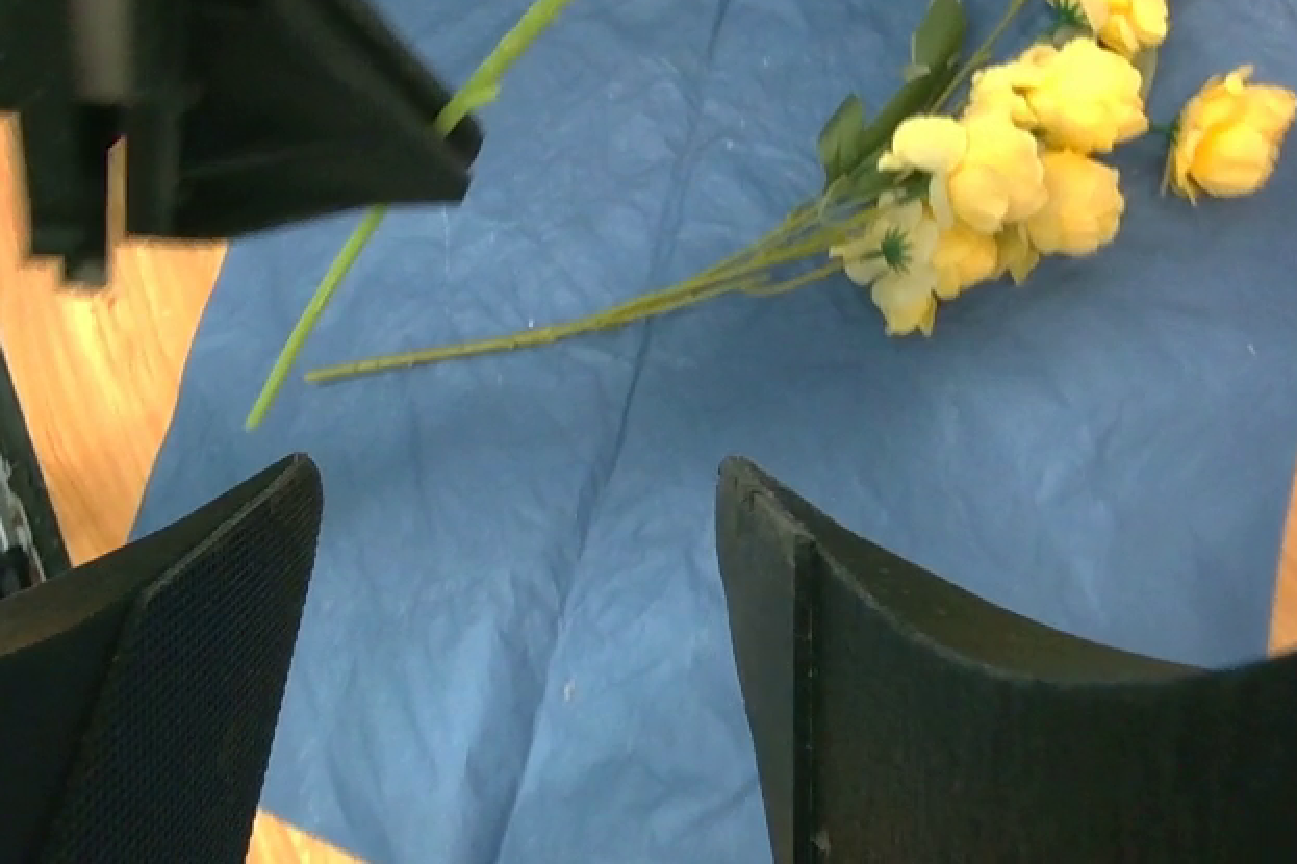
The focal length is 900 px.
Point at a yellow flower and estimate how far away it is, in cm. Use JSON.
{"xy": [1239, 115], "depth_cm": 34.5}
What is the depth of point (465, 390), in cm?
46.7
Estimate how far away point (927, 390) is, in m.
0.392
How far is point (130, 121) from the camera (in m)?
0.168
